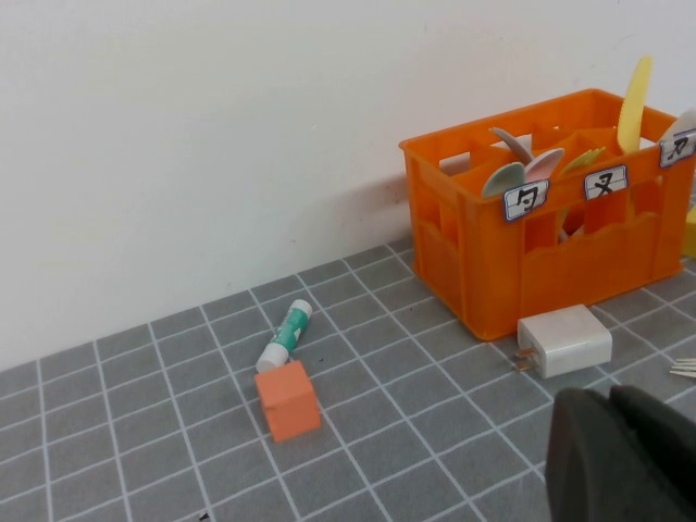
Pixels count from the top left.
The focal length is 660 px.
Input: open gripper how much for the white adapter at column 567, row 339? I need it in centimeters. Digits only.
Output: 6.5
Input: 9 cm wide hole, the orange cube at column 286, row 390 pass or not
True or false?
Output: true
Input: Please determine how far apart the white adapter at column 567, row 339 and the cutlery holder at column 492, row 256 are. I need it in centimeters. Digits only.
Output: 8.2
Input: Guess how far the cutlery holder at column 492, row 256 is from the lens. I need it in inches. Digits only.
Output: 19.3
